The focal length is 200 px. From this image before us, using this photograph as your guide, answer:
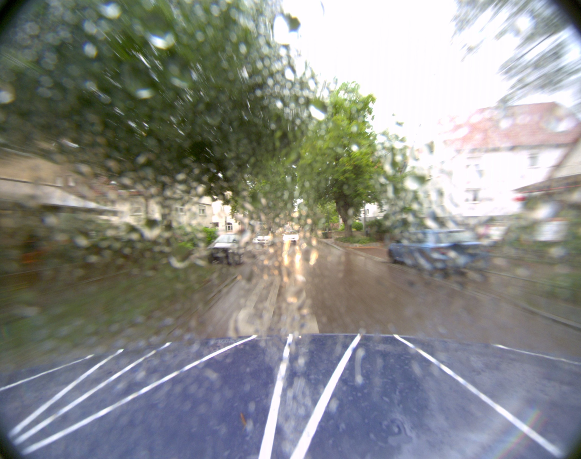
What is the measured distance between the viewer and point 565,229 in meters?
6.97

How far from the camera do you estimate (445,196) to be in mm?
16942

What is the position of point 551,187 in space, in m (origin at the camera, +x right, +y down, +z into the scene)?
(10.95, -1.89, 8.62)

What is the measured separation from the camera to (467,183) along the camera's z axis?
15.9 m

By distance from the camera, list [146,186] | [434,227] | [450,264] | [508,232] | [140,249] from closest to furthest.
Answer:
1. [450,264]
2. [146,186]
3. [140,249]
4. [508,232]
5. [434,227]

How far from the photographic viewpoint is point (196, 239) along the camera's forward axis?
58.8ft

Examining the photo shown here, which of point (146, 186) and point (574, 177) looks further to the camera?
point (574, 177)

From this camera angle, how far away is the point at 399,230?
1695 centimetres

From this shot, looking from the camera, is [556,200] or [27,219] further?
[556,200]

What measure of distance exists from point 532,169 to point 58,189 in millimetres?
29033

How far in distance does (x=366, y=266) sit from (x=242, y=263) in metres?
5.99

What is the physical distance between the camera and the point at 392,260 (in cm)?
886

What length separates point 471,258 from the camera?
5737 mm

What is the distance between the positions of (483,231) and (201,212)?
25.1 m

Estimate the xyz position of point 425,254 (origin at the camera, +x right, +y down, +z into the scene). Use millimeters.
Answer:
(4203, 708, 6401)

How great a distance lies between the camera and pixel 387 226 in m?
18.7

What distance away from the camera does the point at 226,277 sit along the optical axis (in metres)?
6.62

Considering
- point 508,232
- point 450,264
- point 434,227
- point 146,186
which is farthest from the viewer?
point 434,227

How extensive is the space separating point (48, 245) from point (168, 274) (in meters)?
6.72

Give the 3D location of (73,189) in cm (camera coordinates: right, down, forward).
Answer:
(-2085, -406, 1946)

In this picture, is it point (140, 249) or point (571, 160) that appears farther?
point (571, 160)

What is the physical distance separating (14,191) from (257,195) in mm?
18483

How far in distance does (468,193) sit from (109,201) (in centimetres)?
3424
